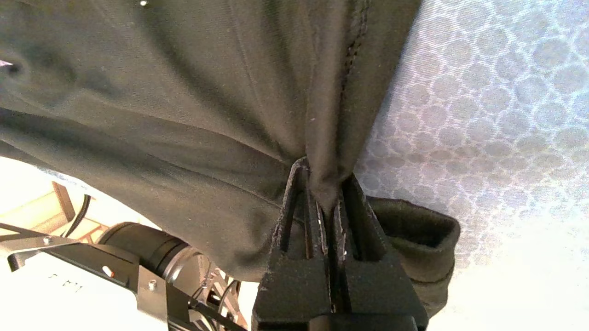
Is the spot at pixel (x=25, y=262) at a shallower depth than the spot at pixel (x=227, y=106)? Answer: No.
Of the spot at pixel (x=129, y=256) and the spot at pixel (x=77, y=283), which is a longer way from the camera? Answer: The spot at pixel (x=129, y=256).
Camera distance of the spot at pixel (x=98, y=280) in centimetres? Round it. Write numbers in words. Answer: Thirty-nine centimetres.
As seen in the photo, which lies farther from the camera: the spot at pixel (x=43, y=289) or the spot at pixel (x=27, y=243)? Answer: The spot at pixel (x=27, y=243).
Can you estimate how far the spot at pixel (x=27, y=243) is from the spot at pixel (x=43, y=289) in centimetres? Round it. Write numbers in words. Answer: Twelve centimetres.
